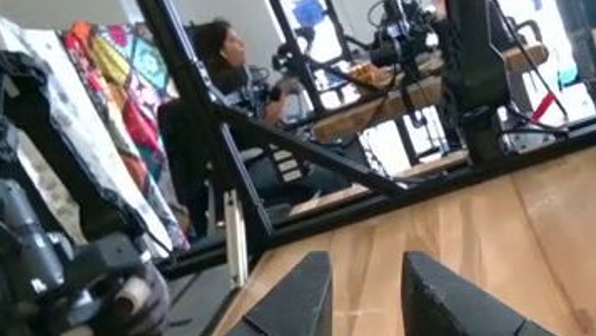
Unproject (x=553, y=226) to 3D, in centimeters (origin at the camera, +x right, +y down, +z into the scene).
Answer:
(24.8, 5.6, 51.1)

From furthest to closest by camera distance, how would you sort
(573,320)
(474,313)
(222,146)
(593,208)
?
(222,146) > (593,208) > (573,320) > (474,313)

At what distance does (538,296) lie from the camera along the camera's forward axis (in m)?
0.416

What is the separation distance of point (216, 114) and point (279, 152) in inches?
4.39

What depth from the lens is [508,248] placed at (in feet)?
1.674

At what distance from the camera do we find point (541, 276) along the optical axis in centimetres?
44.2

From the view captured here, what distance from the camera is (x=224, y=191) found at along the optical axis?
2.745 ft

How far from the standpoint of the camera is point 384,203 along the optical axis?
0.764m

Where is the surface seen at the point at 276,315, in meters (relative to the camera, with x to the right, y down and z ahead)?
(-0.003, 0.021, 0.076)

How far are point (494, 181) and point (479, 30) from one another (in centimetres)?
19.1

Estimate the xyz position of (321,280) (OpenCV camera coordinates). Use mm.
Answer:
(4, 18, 89)

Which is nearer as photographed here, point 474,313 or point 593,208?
point 474,313

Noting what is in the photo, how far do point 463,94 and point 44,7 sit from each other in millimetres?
3607

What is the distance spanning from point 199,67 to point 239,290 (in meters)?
0.338

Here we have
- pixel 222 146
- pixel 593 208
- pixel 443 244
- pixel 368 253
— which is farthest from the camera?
pixel 222 146

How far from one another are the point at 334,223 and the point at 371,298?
0.274m

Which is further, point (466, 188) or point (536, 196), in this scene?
point (466, 188)

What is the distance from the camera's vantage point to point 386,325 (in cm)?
47.4

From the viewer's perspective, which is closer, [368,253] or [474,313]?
[474,313]

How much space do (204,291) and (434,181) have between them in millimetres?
364

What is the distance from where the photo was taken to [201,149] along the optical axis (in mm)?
841

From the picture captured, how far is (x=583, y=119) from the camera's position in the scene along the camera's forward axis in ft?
2.266

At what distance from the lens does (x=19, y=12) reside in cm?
366.6
